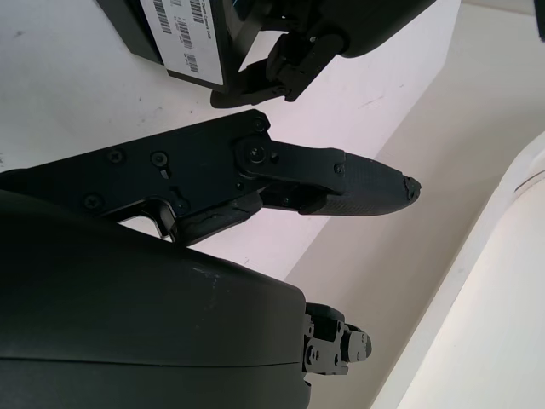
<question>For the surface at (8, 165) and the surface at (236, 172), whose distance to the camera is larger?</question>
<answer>the surface at (8, 165)</answer>
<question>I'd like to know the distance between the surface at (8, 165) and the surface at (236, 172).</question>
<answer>18.4 cm</answer>
